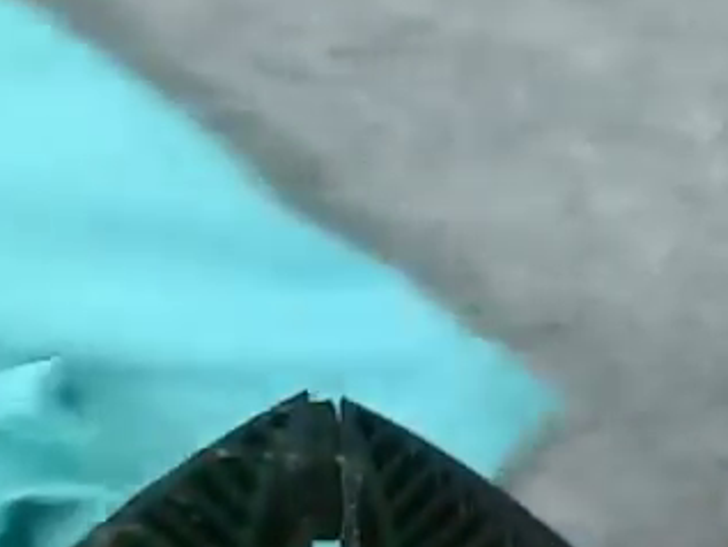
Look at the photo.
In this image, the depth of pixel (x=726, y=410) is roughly 221 mm.
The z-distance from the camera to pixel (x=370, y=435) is 127 mm.
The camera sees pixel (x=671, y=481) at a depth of 222 mm.
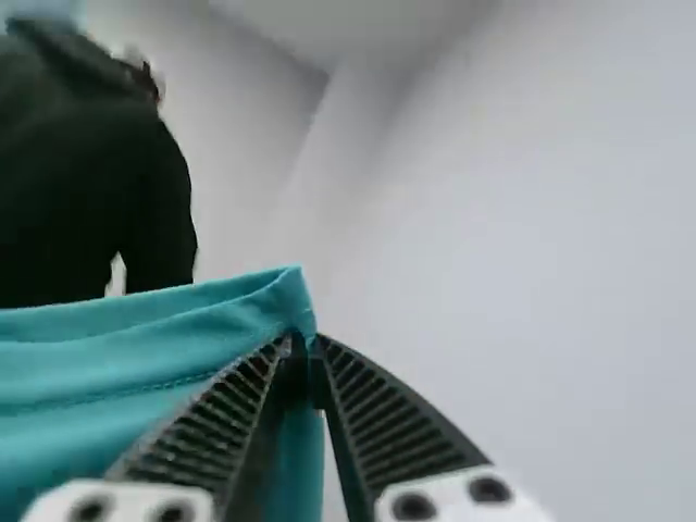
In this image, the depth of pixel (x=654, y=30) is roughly 855 mm.
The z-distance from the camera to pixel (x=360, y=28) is 1834 mm.
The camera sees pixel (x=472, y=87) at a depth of 1330 mm.
